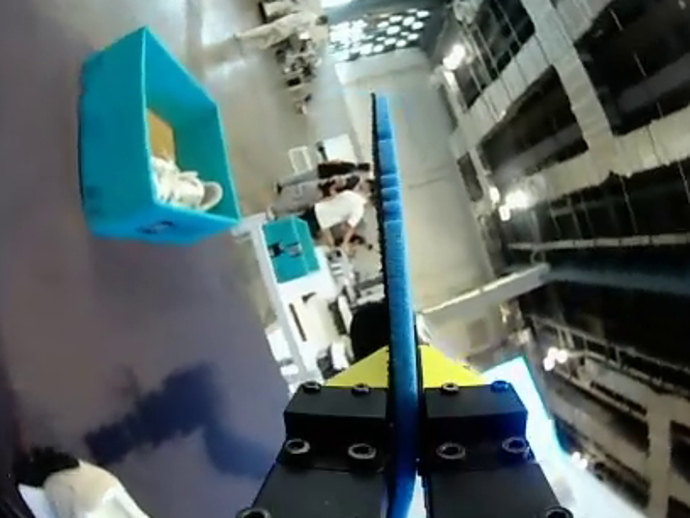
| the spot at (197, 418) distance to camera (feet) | 1.8 |
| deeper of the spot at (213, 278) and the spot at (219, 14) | spot at (219, 14) |
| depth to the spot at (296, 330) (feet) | 5.5 |
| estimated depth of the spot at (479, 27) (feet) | 21.8 |
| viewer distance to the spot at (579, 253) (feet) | 19.6 |
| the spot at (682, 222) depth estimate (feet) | 11.5 |
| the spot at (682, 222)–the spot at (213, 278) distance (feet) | 19.3 |
